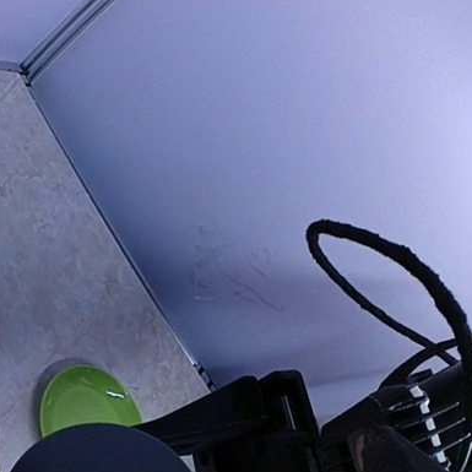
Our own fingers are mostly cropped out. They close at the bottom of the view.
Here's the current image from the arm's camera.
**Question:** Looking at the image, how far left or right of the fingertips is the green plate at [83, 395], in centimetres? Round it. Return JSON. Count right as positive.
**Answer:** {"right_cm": -10}

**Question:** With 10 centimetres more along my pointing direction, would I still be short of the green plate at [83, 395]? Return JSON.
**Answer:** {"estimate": true}

